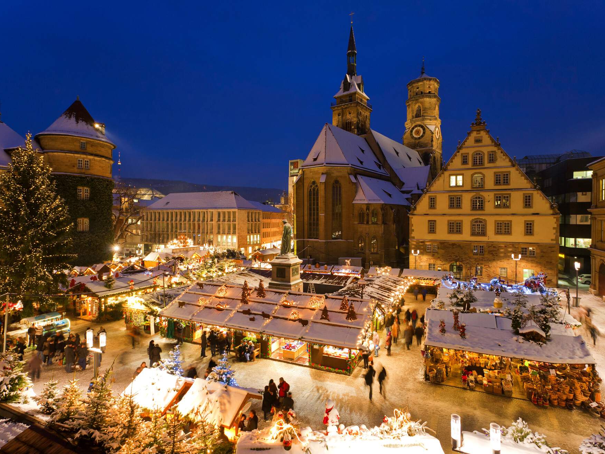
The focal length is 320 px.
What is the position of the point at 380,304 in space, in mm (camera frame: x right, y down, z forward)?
(4054, 4011, 16284)

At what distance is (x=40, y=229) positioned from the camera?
20.9 metres

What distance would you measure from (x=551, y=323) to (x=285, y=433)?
13131mm

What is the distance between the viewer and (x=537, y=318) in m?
12.2

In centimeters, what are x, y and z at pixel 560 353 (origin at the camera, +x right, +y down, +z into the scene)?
(919, 450, 1101)

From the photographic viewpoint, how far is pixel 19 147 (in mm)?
20951

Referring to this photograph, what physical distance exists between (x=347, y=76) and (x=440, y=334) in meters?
53.4

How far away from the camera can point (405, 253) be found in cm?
4378

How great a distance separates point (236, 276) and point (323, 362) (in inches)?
437

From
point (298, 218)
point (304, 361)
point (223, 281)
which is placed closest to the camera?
point (304, 361)

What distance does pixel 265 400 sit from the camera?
1116 cm

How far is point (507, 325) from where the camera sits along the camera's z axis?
1330 cm

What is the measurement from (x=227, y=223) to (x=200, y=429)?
5987 cm

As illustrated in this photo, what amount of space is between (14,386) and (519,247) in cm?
3480

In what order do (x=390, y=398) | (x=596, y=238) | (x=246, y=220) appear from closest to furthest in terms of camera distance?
(x=390, y=398), (x=596, y=238), (x=246, y=220)

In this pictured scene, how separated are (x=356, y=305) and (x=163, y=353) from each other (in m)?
10.6

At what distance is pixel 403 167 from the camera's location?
53474 mm

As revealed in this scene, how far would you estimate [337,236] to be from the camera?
42.5m

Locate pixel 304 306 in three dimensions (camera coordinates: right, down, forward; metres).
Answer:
(0.10, 3.78, 15.07)

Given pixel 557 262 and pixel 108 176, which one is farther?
pixel 108 176

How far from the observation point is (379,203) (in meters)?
39.6

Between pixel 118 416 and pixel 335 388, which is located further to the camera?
pixel 335 388

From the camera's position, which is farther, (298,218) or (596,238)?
(298,218)
